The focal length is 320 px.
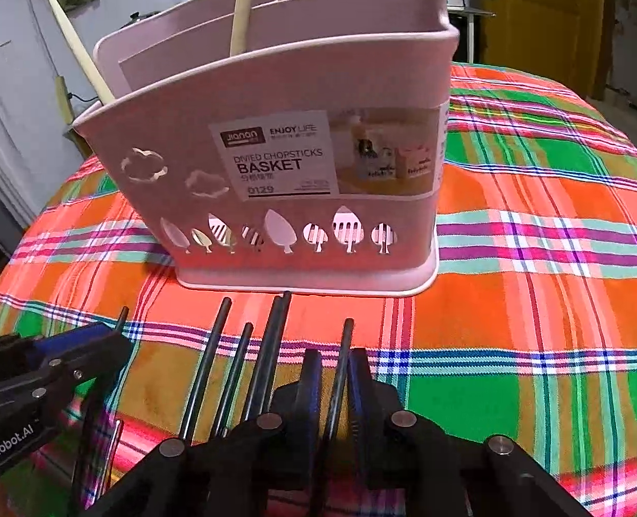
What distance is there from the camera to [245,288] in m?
0.16

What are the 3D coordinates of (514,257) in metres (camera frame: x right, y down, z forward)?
(0.099, -0.002, 0.138)

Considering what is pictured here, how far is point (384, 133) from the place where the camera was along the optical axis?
85 millimetres

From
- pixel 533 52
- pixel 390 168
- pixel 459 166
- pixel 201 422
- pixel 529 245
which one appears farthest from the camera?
pixel 533 52

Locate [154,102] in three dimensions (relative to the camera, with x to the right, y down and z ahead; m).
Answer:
(-0.053, -0.051, 0.083)

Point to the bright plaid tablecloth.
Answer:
(565, 244)

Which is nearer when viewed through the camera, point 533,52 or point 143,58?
point 143,58

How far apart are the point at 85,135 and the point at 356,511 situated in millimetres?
178

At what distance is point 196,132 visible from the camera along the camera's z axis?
92mm

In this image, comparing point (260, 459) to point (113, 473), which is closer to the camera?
point (260, 459)

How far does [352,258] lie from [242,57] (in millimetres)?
91

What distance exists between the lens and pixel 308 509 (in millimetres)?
87

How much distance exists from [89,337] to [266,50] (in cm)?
15.3

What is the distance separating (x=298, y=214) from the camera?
0.12 meters

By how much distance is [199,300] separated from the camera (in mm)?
161

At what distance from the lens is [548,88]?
0.30 metres

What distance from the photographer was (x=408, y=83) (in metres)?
0.07

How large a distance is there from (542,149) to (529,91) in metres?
0.14
